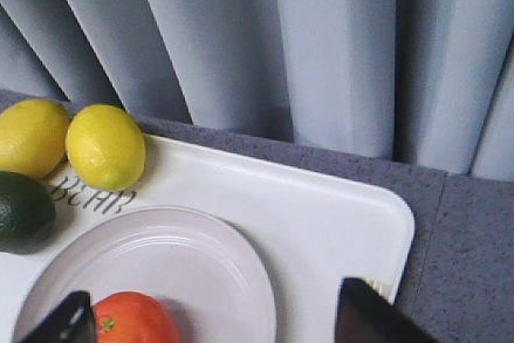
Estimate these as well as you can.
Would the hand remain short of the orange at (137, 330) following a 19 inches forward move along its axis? no
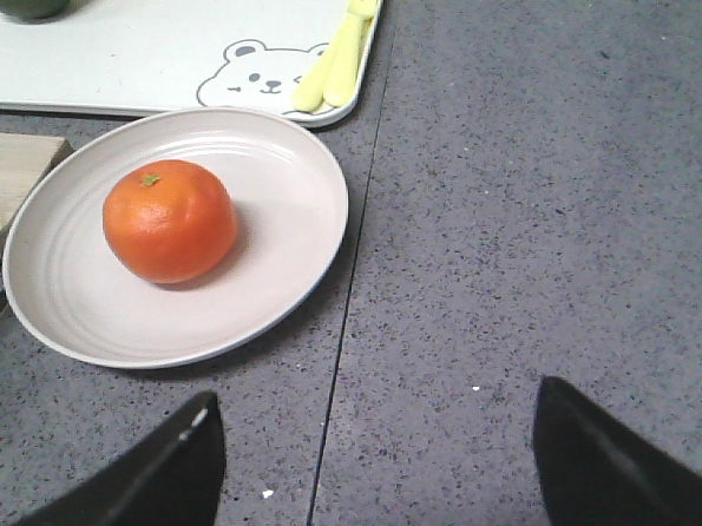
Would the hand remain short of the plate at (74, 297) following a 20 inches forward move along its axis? no
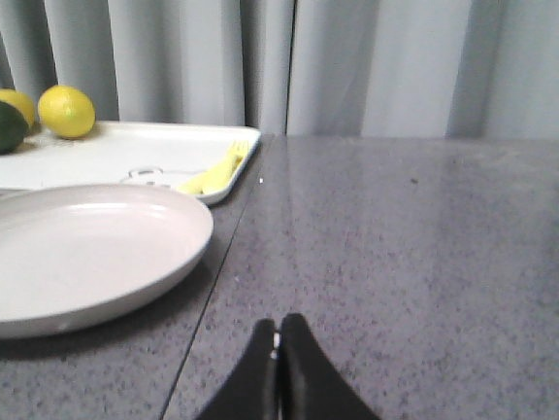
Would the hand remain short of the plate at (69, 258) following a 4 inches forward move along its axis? yes
